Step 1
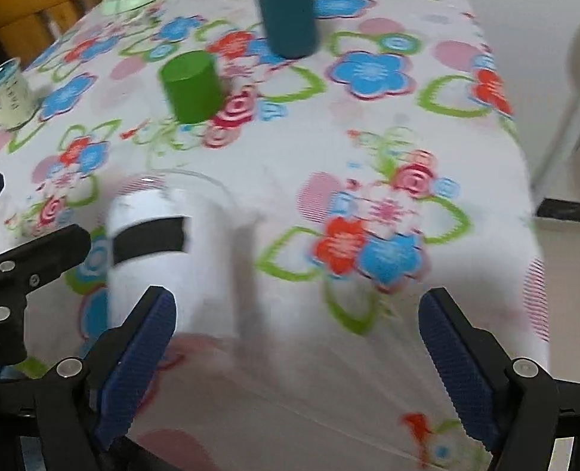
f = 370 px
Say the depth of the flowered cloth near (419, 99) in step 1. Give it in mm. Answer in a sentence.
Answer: The z-distance from the camera to the flowered cloth near (419, 99) in step 1 is 278 millimeters.
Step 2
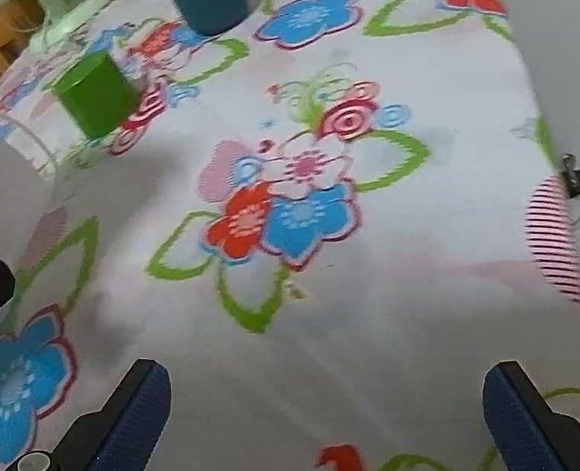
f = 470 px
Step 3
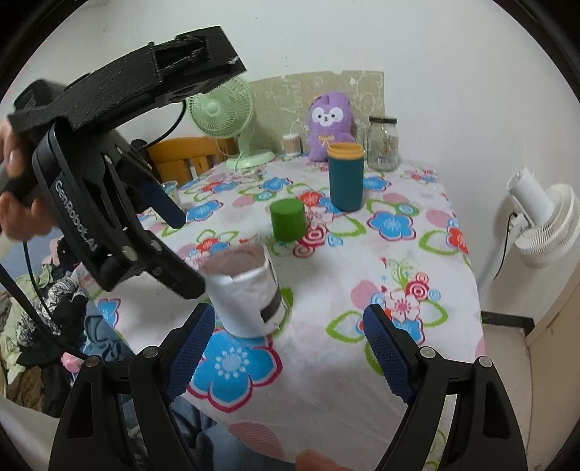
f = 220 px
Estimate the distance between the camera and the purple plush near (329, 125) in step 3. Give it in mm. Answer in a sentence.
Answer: As far as I can tell, the purple plush near (329, 125) in step 3 is 546 millimeters from the camera.
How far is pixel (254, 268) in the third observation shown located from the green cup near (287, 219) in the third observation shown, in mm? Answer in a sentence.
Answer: The vector from pixel (254, 268) in the third observation shown to the green cup near (287, 219) in the third observation shown has a length of 147 millimeters.
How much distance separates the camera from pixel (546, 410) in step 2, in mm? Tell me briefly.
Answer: The depth of pixel (546, 410) in step 2 is 84 millimeters.
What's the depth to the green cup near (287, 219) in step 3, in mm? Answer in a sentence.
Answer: From where the picture was taken, the green cup near (287, 219) in step 3 is about 301 millimeters away.
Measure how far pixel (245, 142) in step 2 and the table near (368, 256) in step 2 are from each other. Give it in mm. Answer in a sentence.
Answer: Measured in 3D, the distance from pixel (245, 142) in step 2 to the table near (368, 256) in step 2 is 104 millimeters.
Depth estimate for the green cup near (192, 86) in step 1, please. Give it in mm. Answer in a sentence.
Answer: As far as I can tell, the green cup near (192, 86) in step 1 is 271 millimeters from the camera.
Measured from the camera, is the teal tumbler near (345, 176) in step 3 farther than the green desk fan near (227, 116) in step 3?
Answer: No.
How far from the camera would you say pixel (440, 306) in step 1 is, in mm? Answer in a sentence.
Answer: The estimated depth of pixel (440, 306) in step 1 from the camera is 102 millimeters.
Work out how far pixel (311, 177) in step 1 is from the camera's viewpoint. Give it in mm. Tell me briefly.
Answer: The depth of pixel (311, 177) in step 1 is 246 millimeters.
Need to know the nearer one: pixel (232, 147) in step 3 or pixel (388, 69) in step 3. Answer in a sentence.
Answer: Of pixel (388, 69) in step 3 and pixel (232, 147) in step 3, the one nearer the lens is pixel (388, 69) in step 3.
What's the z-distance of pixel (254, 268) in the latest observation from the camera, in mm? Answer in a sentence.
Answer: The estimated depth of pixel (254, 268) in the latest observation from the camera is 167 millimeters.
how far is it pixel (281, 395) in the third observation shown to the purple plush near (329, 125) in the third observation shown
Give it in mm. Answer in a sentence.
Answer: The distance of pixel (281, 395) in the third observation shown from the purple plush near (329, 125) in the third observation shown is about 615 millimeters.
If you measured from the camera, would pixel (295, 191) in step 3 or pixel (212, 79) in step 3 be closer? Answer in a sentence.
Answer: Looking at pixel (295, 191) in step 3 and pixel (212, 79) in step 3, what sits nearer the lens is pixel (212, 79) in step 3.
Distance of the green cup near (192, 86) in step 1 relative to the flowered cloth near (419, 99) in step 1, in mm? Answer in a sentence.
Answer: The flowered cloth near (419, 99) in step 1 and the green cup near (192, 86) in step 1 sit about 188 millimeters from each other.
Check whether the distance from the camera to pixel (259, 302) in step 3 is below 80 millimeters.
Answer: No.
